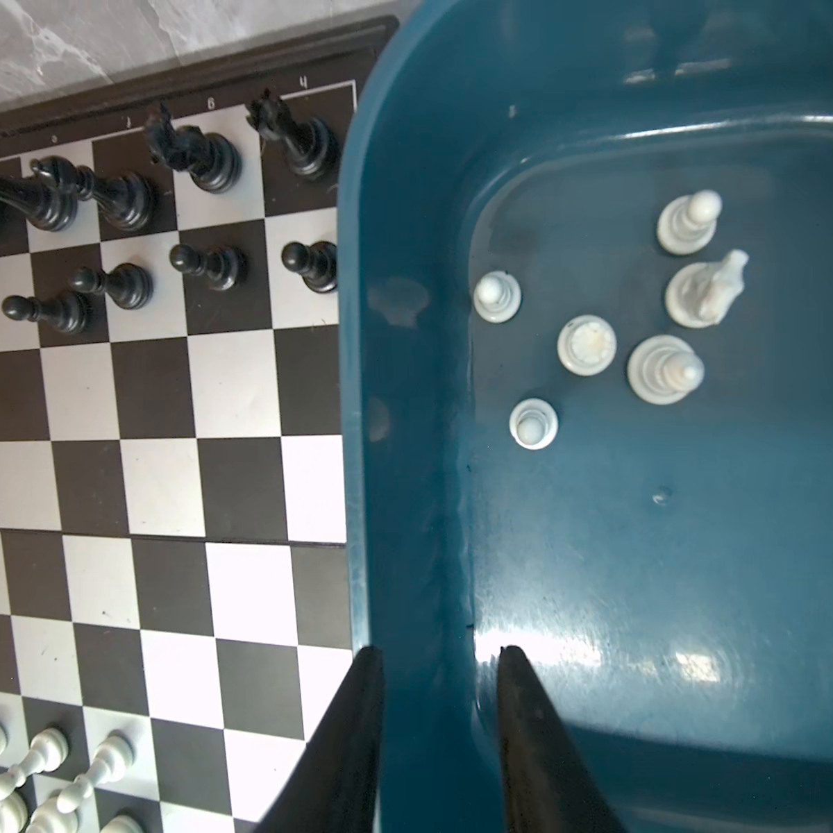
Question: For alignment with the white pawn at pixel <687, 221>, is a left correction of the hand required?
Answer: No.

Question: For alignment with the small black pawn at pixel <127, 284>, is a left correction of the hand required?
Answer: Yes.

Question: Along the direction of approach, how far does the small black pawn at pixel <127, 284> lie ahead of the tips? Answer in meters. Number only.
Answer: 0.106

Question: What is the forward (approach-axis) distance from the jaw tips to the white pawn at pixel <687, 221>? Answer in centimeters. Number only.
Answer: 7.7

